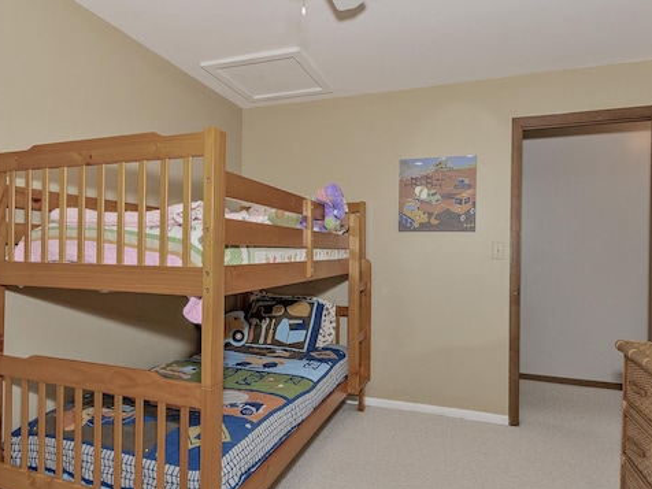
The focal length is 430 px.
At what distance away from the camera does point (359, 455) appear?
246 cm

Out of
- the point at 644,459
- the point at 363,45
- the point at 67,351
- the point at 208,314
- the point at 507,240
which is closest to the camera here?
the point at 208,314

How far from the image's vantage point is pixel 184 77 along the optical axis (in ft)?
9.45

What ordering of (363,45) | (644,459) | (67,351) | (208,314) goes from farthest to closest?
(363,45), (67,351), (644,459), (208,314)

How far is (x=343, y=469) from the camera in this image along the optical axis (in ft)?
7.57

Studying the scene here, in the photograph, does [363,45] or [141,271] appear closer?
[141,271]

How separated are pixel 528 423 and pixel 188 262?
2.72m

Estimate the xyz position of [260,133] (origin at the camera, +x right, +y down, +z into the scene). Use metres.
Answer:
(-0.55, -0.92, 3.59)

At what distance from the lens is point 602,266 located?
3.80 meters

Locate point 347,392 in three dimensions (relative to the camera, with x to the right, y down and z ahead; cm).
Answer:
(14, 98, 285)

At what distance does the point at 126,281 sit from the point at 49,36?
137cm

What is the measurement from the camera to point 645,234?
3.69 m

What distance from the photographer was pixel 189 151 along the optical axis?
1.33 meters

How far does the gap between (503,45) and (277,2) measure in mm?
1348

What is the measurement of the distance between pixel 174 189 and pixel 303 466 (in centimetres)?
183

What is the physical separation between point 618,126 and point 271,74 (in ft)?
9.72

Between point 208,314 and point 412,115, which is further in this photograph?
point 412,115

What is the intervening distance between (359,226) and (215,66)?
4.66 feet

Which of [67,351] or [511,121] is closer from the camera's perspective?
[67,351]

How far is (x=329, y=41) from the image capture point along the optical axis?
2.47 m

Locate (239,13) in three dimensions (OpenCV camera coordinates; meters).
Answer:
(-0.44, -1.16, 2.16)

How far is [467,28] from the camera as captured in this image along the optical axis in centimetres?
234

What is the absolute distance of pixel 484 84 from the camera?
305cm
